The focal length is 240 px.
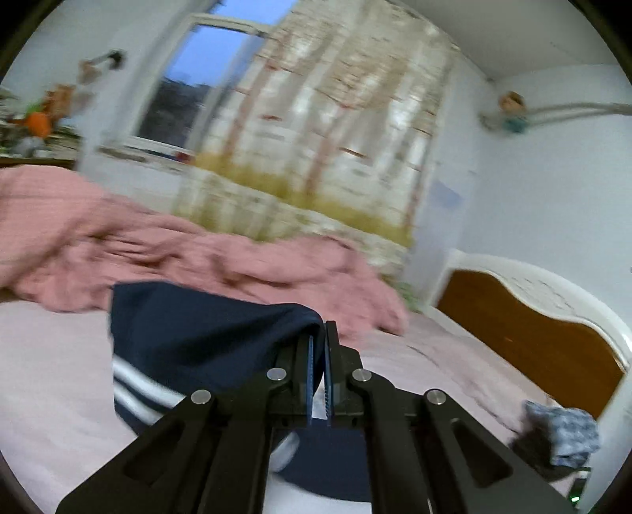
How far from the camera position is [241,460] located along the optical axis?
0.138ft

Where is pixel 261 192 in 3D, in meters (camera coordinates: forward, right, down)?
(0.995, -0.228, -0.307)

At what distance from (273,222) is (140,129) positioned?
1039mm

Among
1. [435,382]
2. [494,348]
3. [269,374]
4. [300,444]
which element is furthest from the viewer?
[494,348]

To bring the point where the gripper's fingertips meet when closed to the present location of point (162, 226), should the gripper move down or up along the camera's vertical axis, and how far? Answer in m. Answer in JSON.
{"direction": "up", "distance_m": 0.137}

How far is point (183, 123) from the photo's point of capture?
3.437ft

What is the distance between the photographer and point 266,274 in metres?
0.639

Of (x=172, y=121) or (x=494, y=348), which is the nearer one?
(x=494, y=348)

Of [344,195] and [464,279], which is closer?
[344,195]

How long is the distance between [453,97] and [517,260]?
45.07 inches

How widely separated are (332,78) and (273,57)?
32.7 cm

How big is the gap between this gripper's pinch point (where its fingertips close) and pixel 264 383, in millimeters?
61

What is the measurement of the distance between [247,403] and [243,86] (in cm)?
121.0

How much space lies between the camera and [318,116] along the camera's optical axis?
1.046 metres

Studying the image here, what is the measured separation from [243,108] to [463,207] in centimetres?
145.8

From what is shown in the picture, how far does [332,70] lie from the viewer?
3.112 ft

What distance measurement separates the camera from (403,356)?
0.775m

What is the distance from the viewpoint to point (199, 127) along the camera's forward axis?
107.2 centimetres

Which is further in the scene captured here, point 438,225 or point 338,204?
point 438,225

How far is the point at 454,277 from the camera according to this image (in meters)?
1.339

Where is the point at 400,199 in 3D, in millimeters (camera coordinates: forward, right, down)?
(1111, 423, -318)

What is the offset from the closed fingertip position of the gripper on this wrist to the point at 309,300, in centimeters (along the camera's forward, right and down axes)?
(54.6, -1.4, 6.6)

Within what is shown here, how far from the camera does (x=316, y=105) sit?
991 mm

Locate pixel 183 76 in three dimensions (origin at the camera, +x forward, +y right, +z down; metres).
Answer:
(0.959, -0.776, -1.116)

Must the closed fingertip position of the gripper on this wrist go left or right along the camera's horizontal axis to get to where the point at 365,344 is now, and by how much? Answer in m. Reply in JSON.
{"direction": "right", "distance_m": 0.172}

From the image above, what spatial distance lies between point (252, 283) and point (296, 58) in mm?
1101

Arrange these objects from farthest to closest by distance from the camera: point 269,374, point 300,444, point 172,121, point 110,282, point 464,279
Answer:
point 464,279
point 172,121
point 110,282
point 300,444
point 269,374
